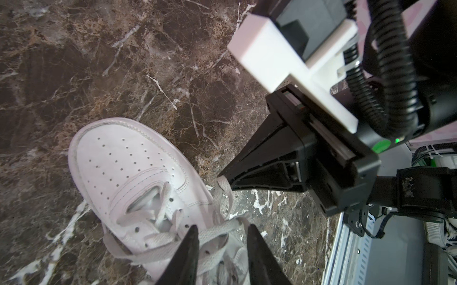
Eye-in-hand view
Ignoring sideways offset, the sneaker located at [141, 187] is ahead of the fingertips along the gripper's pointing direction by 43 millimetres.
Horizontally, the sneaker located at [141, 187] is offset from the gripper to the left.
